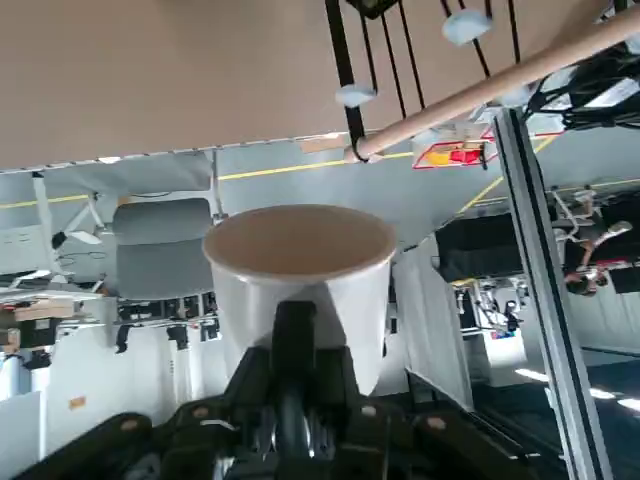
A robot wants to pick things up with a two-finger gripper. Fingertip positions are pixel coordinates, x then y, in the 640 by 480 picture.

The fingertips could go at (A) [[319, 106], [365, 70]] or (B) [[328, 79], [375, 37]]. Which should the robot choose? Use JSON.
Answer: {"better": "B", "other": "finger_hits_object"}

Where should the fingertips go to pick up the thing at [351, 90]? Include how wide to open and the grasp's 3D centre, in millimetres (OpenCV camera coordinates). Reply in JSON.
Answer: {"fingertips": [[330, 76], [370, 40]], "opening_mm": 40, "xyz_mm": [18, -123, 256]}

